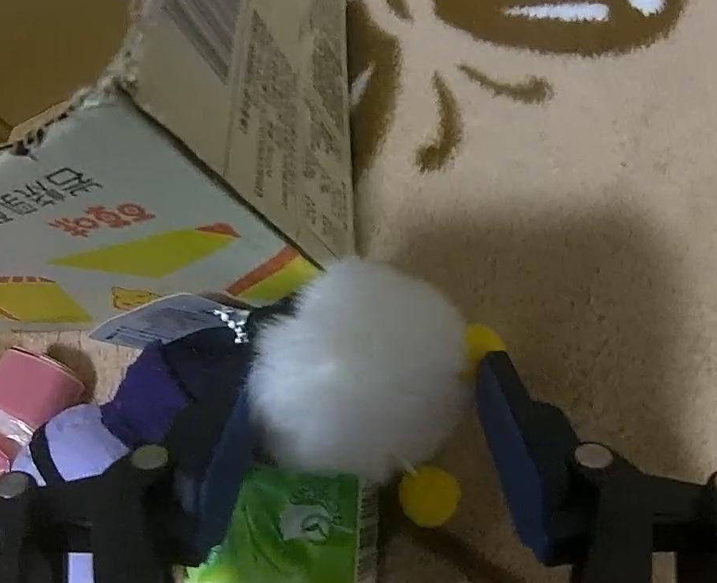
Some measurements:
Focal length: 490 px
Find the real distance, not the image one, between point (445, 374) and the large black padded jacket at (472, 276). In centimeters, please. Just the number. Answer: not in the image
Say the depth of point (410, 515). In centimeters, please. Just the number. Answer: 12.0
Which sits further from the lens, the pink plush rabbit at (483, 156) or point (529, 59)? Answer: pink plush rabbit not visible
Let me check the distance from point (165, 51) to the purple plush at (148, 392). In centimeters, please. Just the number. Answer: 9.8
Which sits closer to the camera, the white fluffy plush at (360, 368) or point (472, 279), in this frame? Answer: white fluffy plush at (360, 368)
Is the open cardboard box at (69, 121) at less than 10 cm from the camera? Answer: yes
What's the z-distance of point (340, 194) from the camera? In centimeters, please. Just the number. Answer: 14.7
